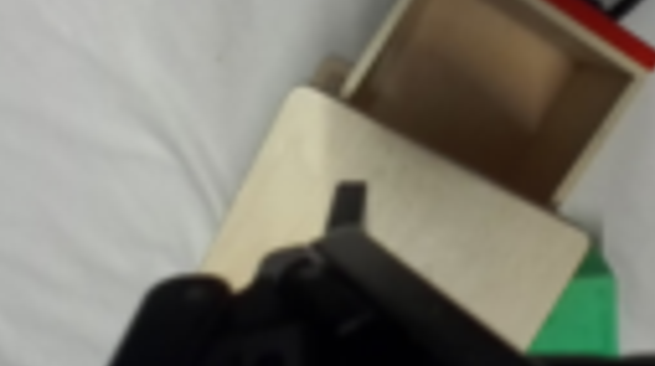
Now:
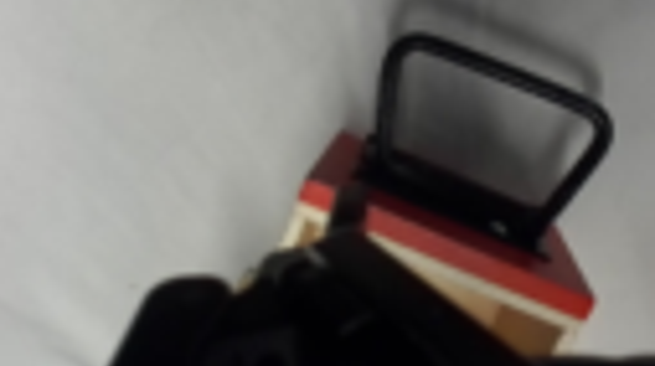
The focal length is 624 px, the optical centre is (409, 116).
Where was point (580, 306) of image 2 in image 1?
[648, 58]
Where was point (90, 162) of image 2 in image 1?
out of view
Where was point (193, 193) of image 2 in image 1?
out of view
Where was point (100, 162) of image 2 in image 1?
out of view
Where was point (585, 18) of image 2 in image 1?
out of view
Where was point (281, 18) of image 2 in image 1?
out of view
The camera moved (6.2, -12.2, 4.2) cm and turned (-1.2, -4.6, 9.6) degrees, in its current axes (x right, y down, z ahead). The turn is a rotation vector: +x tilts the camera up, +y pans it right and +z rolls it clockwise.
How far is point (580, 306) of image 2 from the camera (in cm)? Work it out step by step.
Same point in image 1: (648, 58)
Lens distortion: small
Corrected for the turn = (648, 58) rotated by (1.2, 4.6, -9.6) degrees = (693, -2)
Parallax in y = -2 - 306 = -308 px
Pixels from centre = -2 - 116 = -118 px
Depth = (focal length * move down - pixels from centre * move ahead) / parallax = (624 * (-12.2) - (-118) * 4.2) / (-308) = (-7612.8 - (-495.6)) / (-308) = -7117.2 / (-308) = 23.1 cm
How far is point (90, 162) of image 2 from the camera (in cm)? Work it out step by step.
Same point in image 1: out of view, so can't triangulate
Depth by eye: about 32.2 cm
